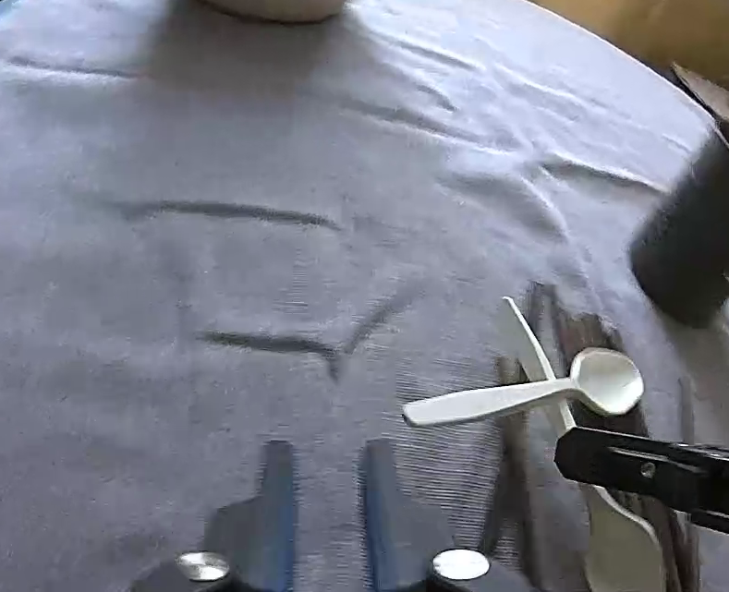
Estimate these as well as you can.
Which is nearest the camera out of pixel (298, 187) and pixel (136, 287)?
1) pixel (136, 287)
2) pixel (298, 187)
1)
What depth would a depth sensor at the camera report for pixel (520, 57)?
1) 48.1 centimeters
2) 75.4 centimeters
1)
How far apart are pixel (520, 57) and pixel (712, 135) in real space, point to point?
1) 14.1 centimeters
2) 26.6 centimeters
2)
